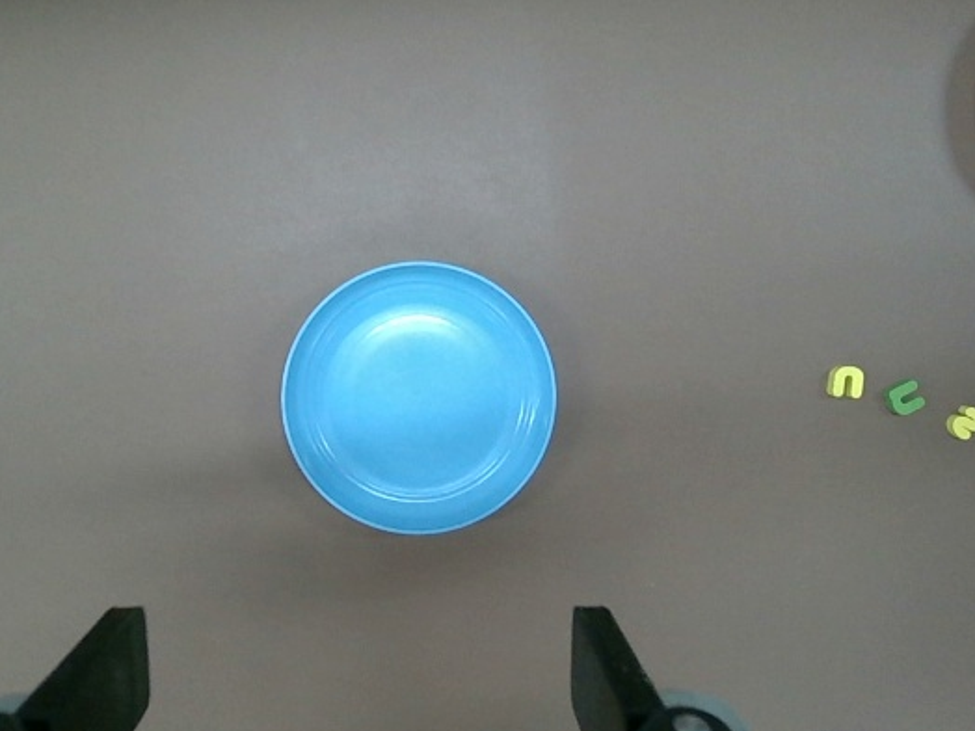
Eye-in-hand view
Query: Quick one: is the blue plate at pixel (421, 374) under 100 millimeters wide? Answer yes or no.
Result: No.
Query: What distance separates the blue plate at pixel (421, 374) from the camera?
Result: 0.537 meters.
